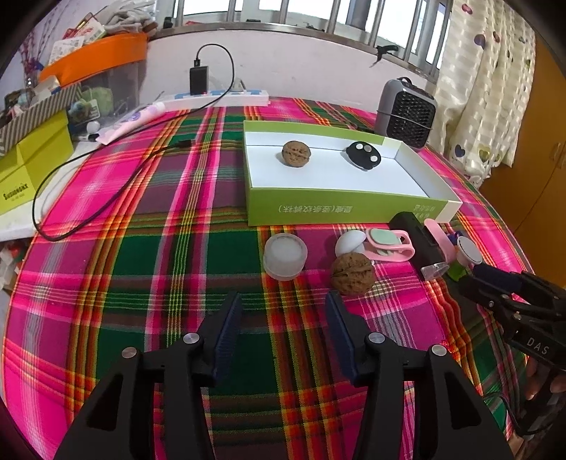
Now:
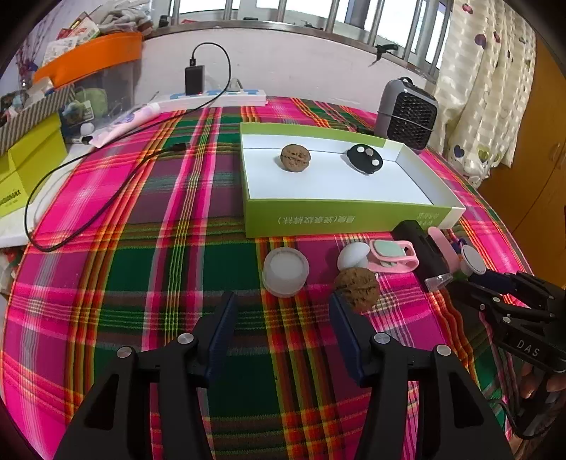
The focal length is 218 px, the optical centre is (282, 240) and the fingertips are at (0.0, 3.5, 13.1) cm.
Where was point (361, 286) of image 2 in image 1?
[357, 269]
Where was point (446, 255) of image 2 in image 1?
[442, 246]
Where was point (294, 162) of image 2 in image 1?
[295, 158]
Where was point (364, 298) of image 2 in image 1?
[361, 281]
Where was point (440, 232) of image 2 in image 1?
[437, 225]
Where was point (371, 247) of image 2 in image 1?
[367, 235]
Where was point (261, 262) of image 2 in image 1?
[262, 248]
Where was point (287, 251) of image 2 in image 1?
[287, 236]
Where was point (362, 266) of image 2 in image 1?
[358, 252]
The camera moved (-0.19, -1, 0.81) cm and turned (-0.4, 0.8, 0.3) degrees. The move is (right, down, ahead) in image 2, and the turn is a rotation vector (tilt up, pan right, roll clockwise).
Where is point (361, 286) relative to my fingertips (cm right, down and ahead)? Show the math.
Match in image 1: (357, 269)
Lens distortion: small
With the camera's turn undone = (357, 269) rotated by (0.4, -0.8, -0.3) degrees = (354, 267)
Disparity in y = 267 - 286 = -19 px
Pixels from centre = 267 - 240 = 27 px
Depth = (focal length · move down - pixels from centre · move ahead) / disparity = (218 · (-1) - 27 · 0.81) / (-19) = (-218 - 21.87) / (-19) = -239.87 / (-19) = 12.6 cm
Right of the camera ≈ 4.8 cm
Down from the camera ≈ 2.8 cm
From the fingertips = (right, down, depth) - fingertips = (4.8, 2.8, 12.6) - (0.0, 3.5, 13.1) = (4.8, -0.7, -0.5) cm
Would the fingertips close on that exact spot? maybe
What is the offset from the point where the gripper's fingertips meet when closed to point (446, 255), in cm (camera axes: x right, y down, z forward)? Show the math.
Match in image 1: (442, 246)
Lens distortion: too large to triangulate
Estimated depth ≈ 14.9 cm
Right of the camera ≈ 14.0 cm
Down from the camera ≈ 1.3 cm
From the fingertips = (right, down, depth) - fingertips = (14.0, 1.3, 14.9) - (0.0, 3.5, 13.1) = (14.0, -2.2, 1.8) cm
Would the fingertips close on that exact spot? no
